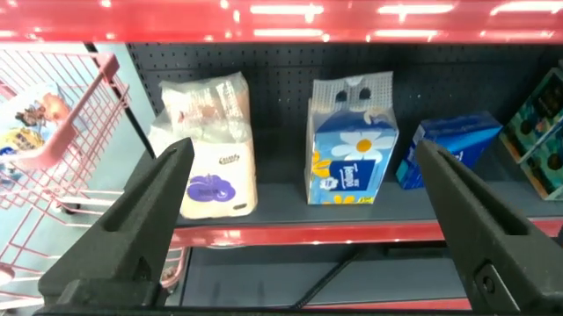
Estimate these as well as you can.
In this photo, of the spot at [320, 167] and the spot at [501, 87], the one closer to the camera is the spot at [320, 167].
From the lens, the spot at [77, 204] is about 41.3 inches away.
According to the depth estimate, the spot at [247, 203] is 22.0 inches from the camera.
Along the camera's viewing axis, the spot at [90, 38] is 10.7 inches out.
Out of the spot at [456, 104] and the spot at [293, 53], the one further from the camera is the spot at [456, 104].
